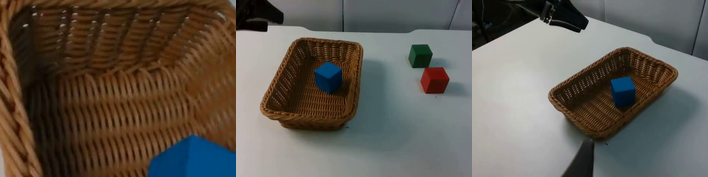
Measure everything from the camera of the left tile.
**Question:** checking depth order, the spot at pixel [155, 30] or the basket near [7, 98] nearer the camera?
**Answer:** the basket near [7, 98]

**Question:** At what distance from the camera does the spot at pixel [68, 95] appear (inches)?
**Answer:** 13.3 in

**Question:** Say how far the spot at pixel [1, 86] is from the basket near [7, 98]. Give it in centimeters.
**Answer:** 0.7 cm

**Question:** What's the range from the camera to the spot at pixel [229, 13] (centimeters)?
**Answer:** 35.6 cm

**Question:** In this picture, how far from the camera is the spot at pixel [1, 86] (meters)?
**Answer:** 0.249 m

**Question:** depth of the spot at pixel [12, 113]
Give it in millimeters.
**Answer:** 248 mm

